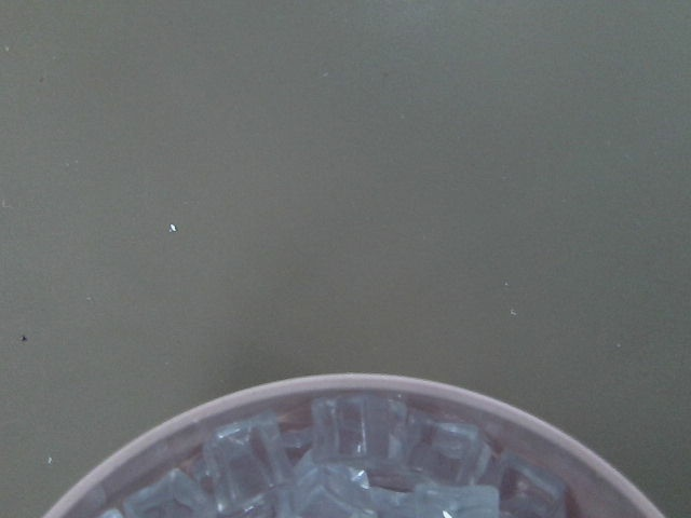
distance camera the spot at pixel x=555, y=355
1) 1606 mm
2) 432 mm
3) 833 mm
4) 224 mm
4) 224 mm
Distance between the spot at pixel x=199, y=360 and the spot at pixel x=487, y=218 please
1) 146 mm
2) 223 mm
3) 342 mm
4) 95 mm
1) 146 mm
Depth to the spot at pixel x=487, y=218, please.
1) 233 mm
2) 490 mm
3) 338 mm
1) 233 mm
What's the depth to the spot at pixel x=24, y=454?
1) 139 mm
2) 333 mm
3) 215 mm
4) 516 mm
3) 215 mm
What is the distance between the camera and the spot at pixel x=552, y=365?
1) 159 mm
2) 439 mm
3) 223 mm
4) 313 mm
3) 223 mm
